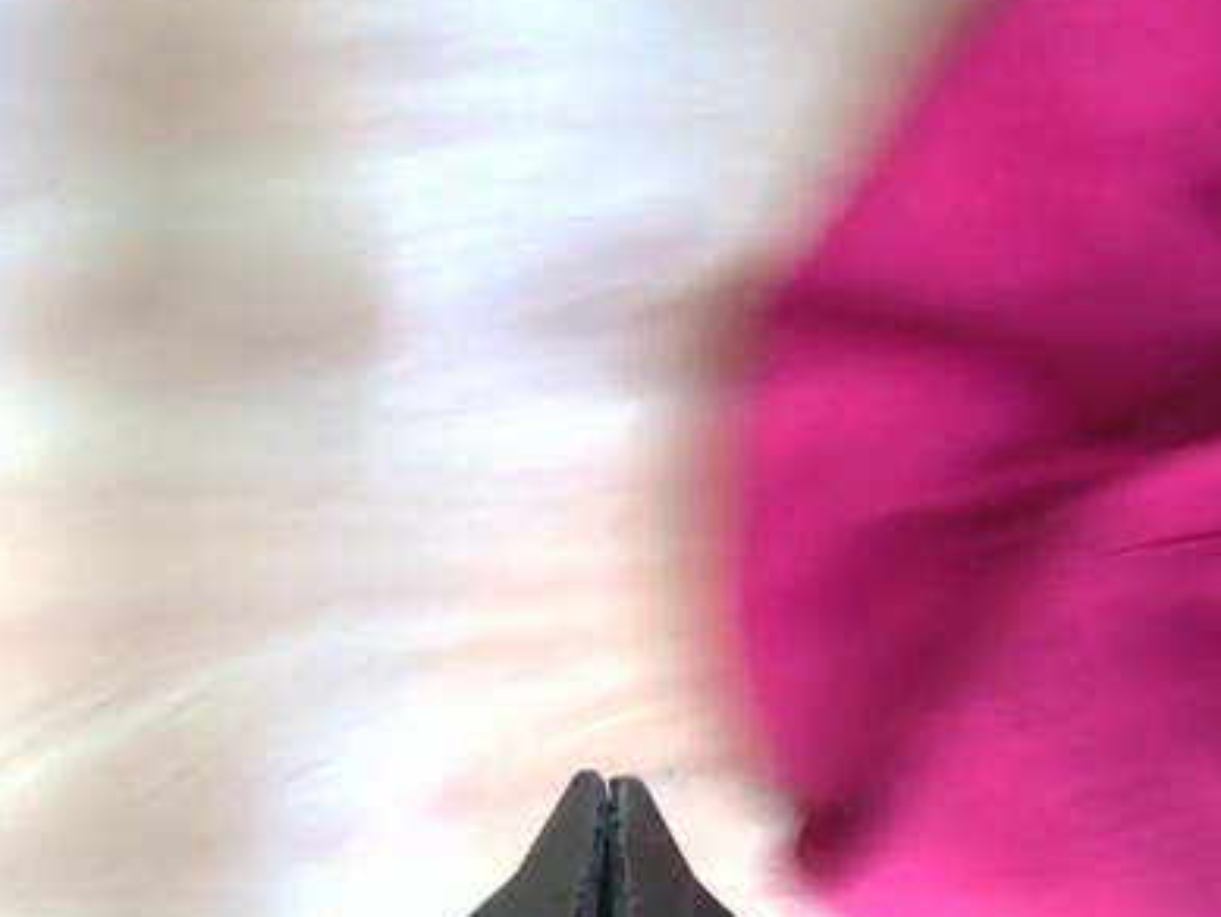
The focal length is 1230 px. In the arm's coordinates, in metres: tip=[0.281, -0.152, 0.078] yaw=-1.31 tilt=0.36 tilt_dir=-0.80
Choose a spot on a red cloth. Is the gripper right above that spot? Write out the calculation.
Red cloth: pixel (1169, 444)
Spot straight below the gripper: (477, 507)
Error right in the image ≈ 0.096 m
Error up in the image ≈ 0.019 m
Image right, in the arm's axes = (cos(yaw), sin(yaw)) = (cos(-1.31), sin(-1.31)) = (0.258, -0.966)
Image up, in the arm's axes = (-sin(yaw), cos(yaw)) = (0.966, 0.258)
Move = error right × image right + error up × image up = 0.096 × (0.258, -0.966) + 0.019 × (0.966, 0.258) = (0.043, -0.088) m
New position = tip + move = (0.281, -0.152) + (0.043, -0.088) = (0.324, -0.240) m
Distance to move = √(0.043² + (-0.088)²) = 0.098 m
Lined up (within 0.02 m)? 0.098 ≥ 0.02, so no
